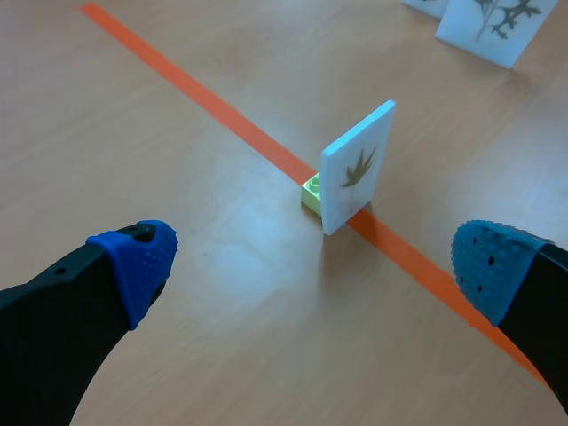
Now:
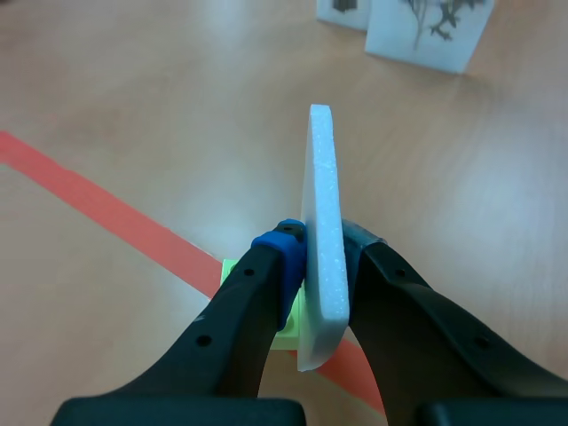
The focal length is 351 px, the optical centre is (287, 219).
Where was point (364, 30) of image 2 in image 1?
[438, 18]
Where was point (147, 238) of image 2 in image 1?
[259, 141]
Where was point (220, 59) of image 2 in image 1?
[319, 22]
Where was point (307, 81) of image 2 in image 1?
[385, 52]
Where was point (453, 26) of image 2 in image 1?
[511, 28]
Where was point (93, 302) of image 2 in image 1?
[223, 173]
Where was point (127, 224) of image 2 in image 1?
[245, 130]
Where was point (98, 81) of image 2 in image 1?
[223, 23]
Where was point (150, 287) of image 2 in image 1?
[260, 172]
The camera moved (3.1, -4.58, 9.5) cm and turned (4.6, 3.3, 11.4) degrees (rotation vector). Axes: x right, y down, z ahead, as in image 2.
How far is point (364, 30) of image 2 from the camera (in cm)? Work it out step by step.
In image 1: (438, 18)
Lens distortion: small
With the camera's turn undone = (438, 18) rotated by (-4.6, -3.3, -11.4) degrees = (372, 35)
Parallax in x = 372 - 364 = 8 px, too small to triangulate
Depth ~ 32.6 cm
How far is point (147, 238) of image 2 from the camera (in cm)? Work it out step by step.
In image 1: (259, 141)
Lens distortion: small
With the camera's turn undone = (259, 141) rotated by (-4.6, -3.3, -11.4) degrees = (227, 178)
Parallax in x = 227 - 147 = 80 px
Pixels from centre = 227 - 287 = -60 px
Depth = (focal length * move right - pixels from centre * move ahead) / parallax = (351 * 3.1 - (-60) * 9.5) / 80 = (1088.1 - (-570)) / 80 = 1658.1 / 80 = 20.7 cm
